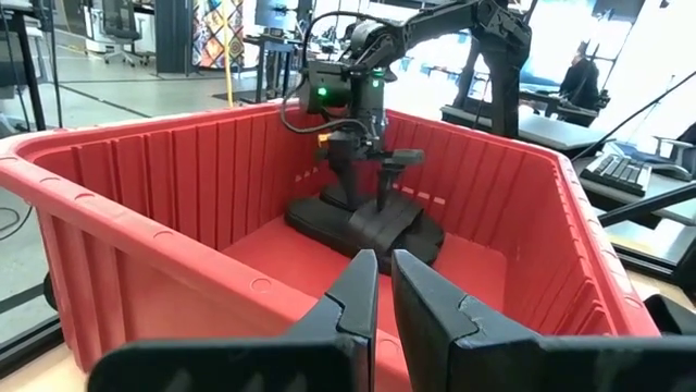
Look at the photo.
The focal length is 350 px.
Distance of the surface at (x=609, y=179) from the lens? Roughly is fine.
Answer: Roughly 95 cm from the viewpoint.
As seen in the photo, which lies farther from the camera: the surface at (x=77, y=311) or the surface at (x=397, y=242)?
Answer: the surface at (x=397, y=242)
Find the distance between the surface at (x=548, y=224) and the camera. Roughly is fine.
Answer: Maybe 42 cm.
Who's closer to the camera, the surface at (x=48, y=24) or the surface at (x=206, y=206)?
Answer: The surface at (x=206, y=206) is closest.
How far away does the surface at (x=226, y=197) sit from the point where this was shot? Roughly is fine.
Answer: That's 45 cm.
